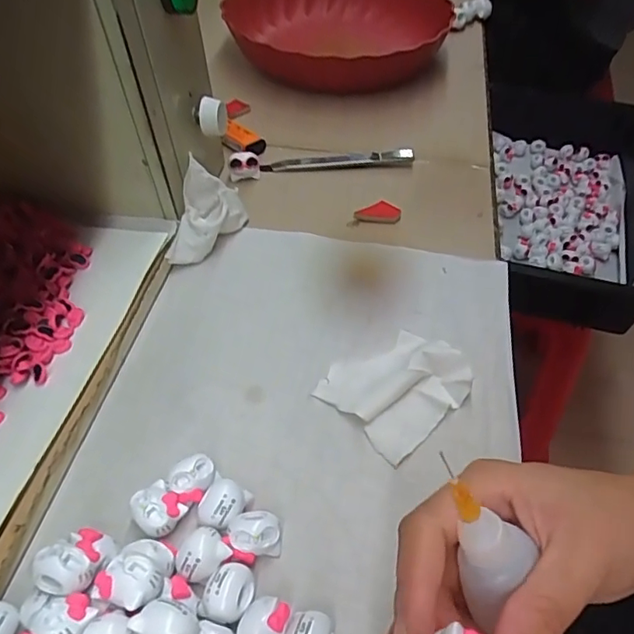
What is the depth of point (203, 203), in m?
0.362
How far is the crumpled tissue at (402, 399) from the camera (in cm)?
31.6
